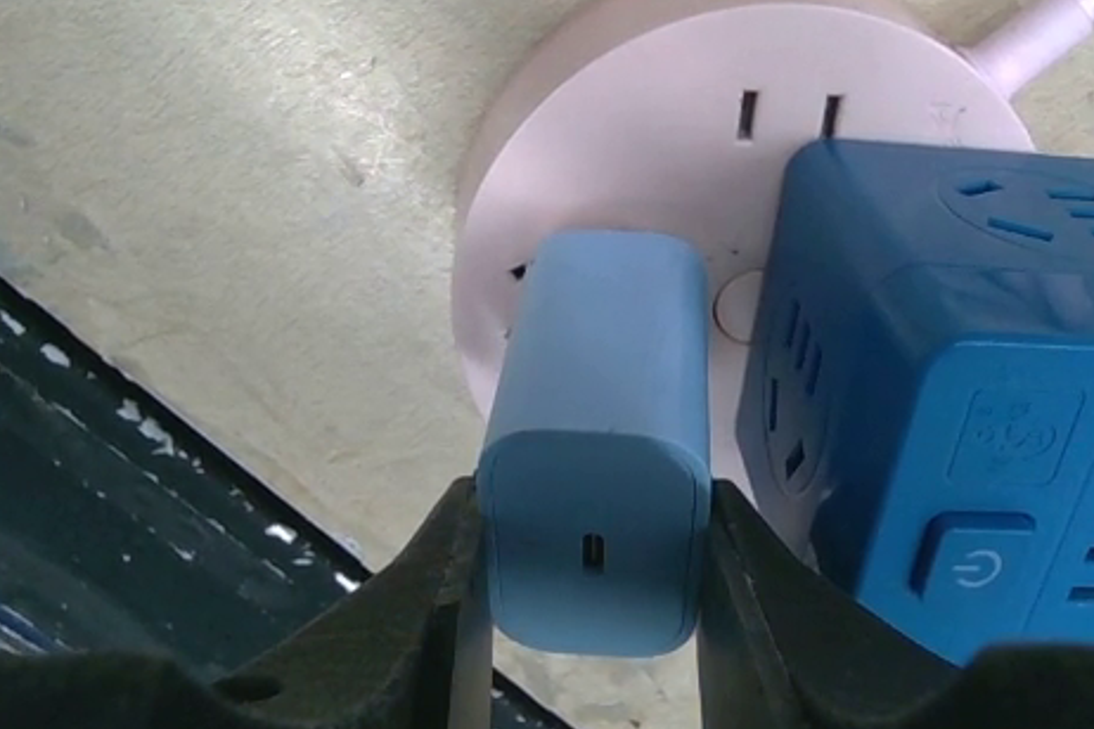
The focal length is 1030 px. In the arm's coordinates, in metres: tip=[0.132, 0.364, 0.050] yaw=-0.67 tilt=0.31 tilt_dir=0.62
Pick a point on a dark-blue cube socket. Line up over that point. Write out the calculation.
Dark-blue cube socket: at (1059, 382)
Spot straight below the gripper: (600, 505)
Error right in the picture ≈ 0.046 m
Error up in the picture ≈ 0.037 m
Picture right, in the arm's axes = (cos(yaw), sin(yaw)) = (cos(-0.67), sin(-0.67)) = (0.784, -0.621)
Picture up, in the arm's axes = (-sin(yaw), cos(yaw)) = (0.621, 0.784)
Move = error right × picture right + error up × picture up = 0.046 × (0.784, -0.621) + 0.037 × (0.621, 0.784) = (0.059, 0.000) m
Goal = tip + move = (0.132, 0.364) + (0.059, 0.000) = (0.191, 0.364) m
Distance to move = √(0.059² + 0.000²) = 0.059 m
Lined up already (within 0.02 m)? 0.059 ≥ 0.02, so no
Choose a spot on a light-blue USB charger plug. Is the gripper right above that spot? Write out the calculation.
Light-blue USB charger plug: at (597, 394)
Spot straight below the gripper: (600, 505)
Error right in the picture ≈ -0.002 m
Error up in the picture ≈ 0.028 m
Picture right, in the arm's axes = (cos(yaw), sin(yaw)) = (cos(-0.67), sin(-0.67)) = (0.784, -0.621)
Picture up, in the arm's axes = (-sin(yaw), cos(yaw)) = (0.621, 0.784)
Move = error right × picture right + error up × picture up = -0.002 × (0.784, -0.621) + 0.028 × (0.621, 0.784) = (0.016, 0.023) m
Goal = tip + move = (0.132, 0.364) + (0.016, 0.023) = (0.148, 0.387) m
Distance to move = √(0.016² + 0.023²) = 0.028 m
Lined up (within 0.02 m)? 0.028 ≥ 0.02, so no
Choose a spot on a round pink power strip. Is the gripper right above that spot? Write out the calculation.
Round pink power strip: at (633, 98)
Spot straight below the gripper: (600, 505)
Error right in the picture ≈ 0.007 m
Error up in the picture ≈ 0.050 m
Picture right, in the arm's axes = (cos(yaw), sin(yaw)) = (cos(-0.67), sin(-0.67)) = (0.784, -0.621)
Picture up, in the arm's axes = (-sin(yaw), cos(yaw)) = (0.621, 0.784)
Move = error right × picture right + error up × picture up = 0.007 × (0.784, -0.621) + 0.050 × (0.621, 0.784) = (0.037, 0.035) m
Goal = tip + move = (0.132, 0.364) + (0.037, 0.035) = (0.169, 0.399) m
Distance to move = √(0.037² + 0.035²) = 0.051 m
Lined up (within 0.02 m)? 0.051 ≥ 0.02, so no
